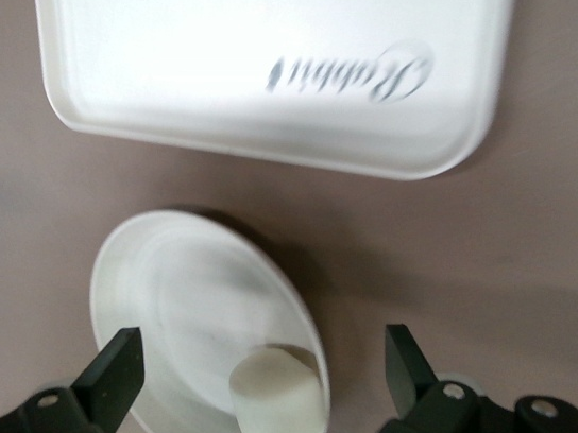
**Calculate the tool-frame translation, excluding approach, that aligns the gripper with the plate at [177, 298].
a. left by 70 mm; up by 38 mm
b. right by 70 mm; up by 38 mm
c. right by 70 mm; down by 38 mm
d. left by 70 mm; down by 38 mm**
d.

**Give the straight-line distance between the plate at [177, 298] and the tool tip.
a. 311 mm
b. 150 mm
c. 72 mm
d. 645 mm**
b.

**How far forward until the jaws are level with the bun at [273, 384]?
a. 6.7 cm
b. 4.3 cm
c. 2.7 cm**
a.

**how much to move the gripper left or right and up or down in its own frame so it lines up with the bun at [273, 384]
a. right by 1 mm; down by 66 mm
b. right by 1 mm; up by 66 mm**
a.

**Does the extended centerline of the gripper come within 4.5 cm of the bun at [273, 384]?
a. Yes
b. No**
b.

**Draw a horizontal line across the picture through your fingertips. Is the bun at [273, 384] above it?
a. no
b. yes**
a.

